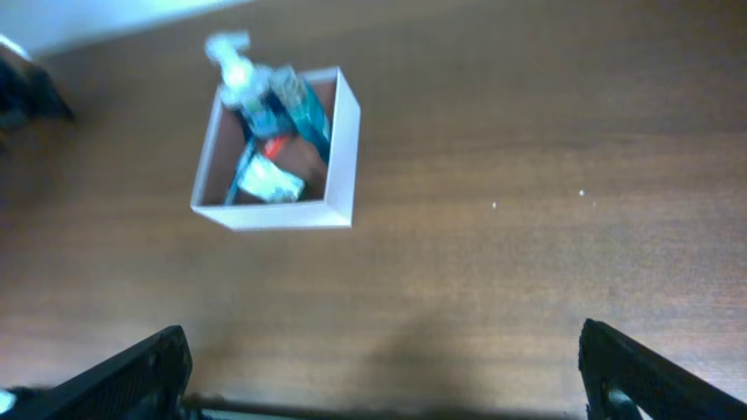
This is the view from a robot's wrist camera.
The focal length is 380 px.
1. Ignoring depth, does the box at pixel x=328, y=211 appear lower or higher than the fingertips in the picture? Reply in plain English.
In the picture, the box at pixel x=328, y=211 appears higher than the fingertips.
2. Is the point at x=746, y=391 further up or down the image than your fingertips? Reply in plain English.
In the image, the point at x=746, y=391 appears further down.
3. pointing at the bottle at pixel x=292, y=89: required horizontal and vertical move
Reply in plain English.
Lining up the fingers on the bottle at pixel x=292, y=89 means moving them 3.4 inches left and 0.8 inches up.
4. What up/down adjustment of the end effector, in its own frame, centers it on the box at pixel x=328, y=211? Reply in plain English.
The up/down move of the end effector in its own frame that lines it up with the box at pixel x=328, y=211 is 4.9 inches down.
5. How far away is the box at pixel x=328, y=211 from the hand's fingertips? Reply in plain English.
Measured from the fingertips, the box at pixel x=328, y=211 is 14.8 inches away.
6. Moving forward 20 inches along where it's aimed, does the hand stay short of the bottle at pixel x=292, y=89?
No.
